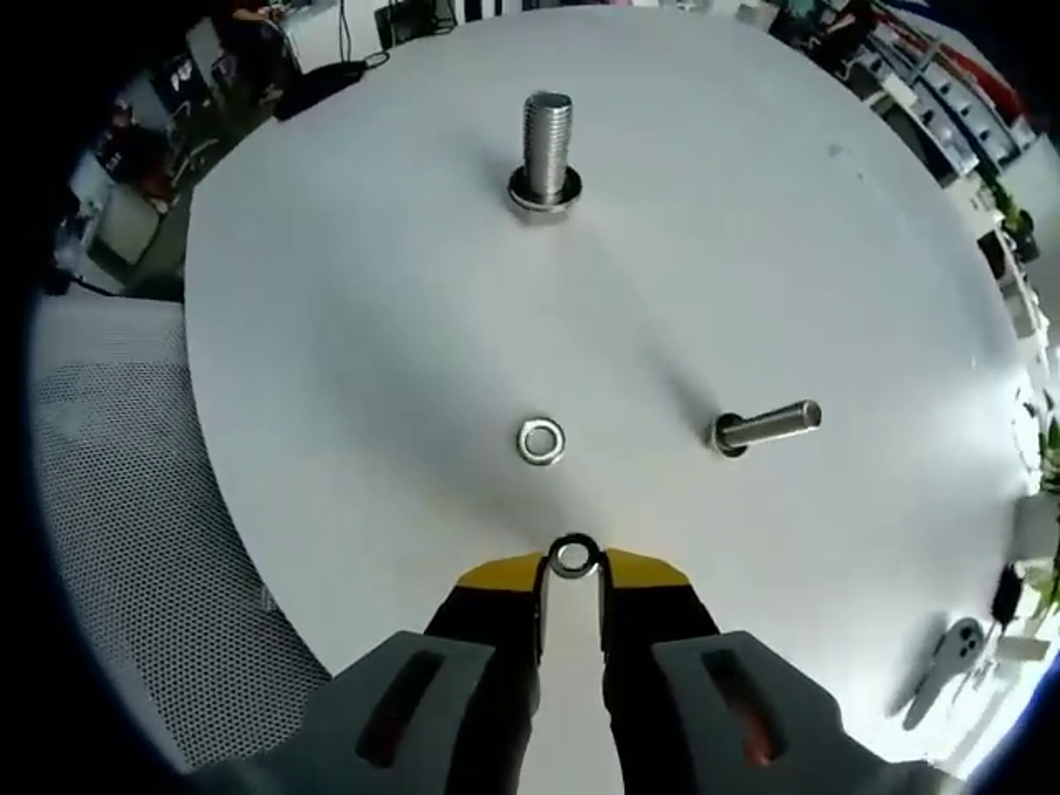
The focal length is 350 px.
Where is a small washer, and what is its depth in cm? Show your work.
Location: (539, 426)
Endpoints: (517, 441), (565, 441)
Size in pixels = 565 - 517 = 48 px
Real size ≈ 1.9 cm
Distance from the camera = focal length · real size / size in pixels = 350 · 1.9 / 48 = 13.9 cm
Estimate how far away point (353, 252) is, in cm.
15.3
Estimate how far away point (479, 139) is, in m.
0.17
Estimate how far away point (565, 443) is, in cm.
13.8
